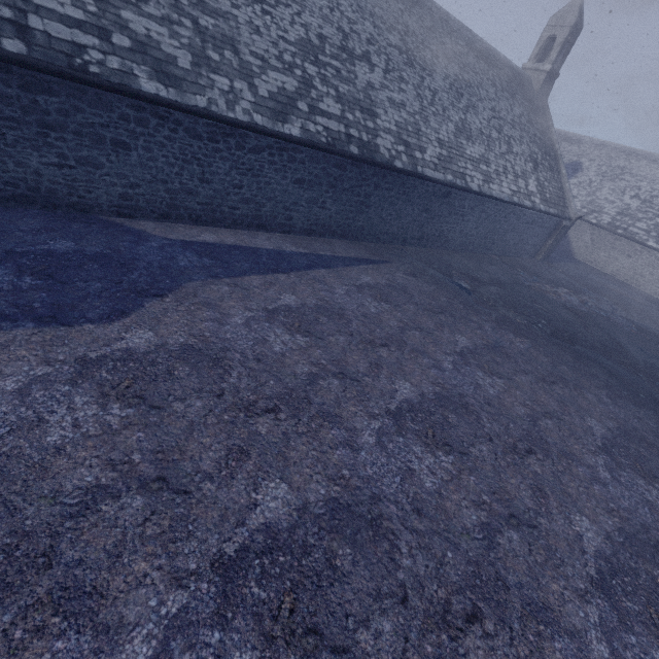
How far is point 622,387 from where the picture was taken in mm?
9438

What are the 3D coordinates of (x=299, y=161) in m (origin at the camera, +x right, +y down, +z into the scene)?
(-0.91, -5.03, 9.85)

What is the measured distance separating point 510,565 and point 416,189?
1224 centimetres

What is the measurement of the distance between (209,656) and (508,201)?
61.8 ft

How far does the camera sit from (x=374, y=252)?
40.9 ft

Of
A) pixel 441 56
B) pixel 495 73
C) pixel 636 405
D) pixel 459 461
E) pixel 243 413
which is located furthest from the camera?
pixel 495 73

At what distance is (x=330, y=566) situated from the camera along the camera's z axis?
3.47m

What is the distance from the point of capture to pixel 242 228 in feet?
33.6

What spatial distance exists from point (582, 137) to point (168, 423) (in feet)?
142

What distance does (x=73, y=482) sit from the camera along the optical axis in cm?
338

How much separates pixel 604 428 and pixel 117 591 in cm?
917

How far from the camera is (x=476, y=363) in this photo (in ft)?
26.1

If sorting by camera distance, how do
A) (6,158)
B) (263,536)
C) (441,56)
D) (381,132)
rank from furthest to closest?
(441,56), (381,132), (6,158), (263,536)

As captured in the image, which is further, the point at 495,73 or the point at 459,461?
the point at 495,73

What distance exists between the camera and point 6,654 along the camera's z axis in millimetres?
2383

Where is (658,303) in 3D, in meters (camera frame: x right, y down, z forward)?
(22.51, -1.80, 22.55)

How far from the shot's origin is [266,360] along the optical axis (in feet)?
18.9

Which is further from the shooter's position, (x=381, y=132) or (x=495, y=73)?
(x=495, y=73)

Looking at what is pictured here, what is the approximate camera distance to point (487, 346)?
8.91 m

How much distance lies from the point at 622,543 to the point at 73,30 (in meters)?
13.2

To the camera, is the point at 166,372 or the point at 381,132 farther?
the point at 381,132

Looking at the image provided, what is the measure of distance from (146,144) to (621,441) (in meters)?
12.6

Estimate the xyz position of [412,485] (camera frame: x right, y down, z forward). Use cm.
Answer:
(116, 218, 460)
